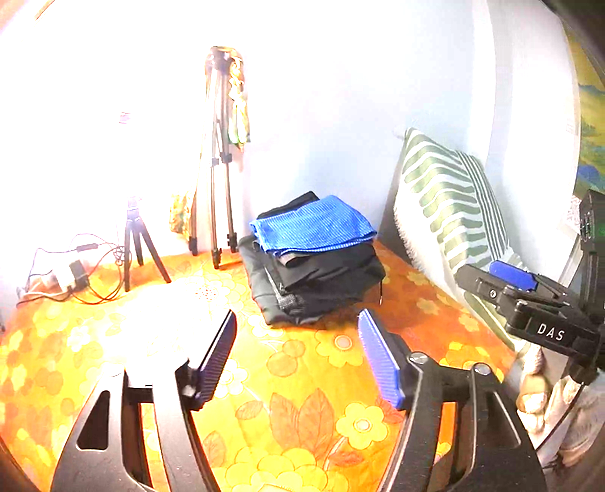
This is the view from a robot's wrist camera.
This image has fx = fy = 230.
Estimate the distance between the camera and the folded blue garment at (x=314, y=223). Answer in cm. It's about 46.9 cm away.
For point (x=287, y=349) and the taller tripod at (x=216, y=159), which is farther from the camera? the taller tripod at (x=216, y=159)
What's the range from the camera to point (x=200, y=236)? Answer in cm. Somewhere near 57.7 cm.
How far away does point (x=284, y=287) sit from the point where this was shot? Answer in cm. About 41.4 cm.
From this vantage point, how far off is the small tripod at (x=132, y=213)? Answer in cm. Looks like 38.4 cm.
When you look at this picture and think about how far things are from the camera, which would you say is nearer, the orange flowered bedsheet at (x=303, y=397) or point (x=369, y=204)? Closer: the orange flowered bedsheet at (x=303, y=397)
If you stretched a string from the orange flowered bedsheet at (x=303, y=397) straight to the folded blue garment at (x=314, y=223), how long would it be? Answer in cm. roughly 32.3 cm
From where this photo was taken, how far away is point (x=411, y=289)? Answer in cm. Point (x=411, y=289) sits about 55.8 cm away.
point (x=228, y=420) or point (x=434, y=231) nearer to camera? Point (x=228, y=420) is in front.
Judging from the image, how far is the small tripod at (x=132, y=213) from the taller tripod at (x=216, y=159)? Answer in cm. roughly 20.9 cm
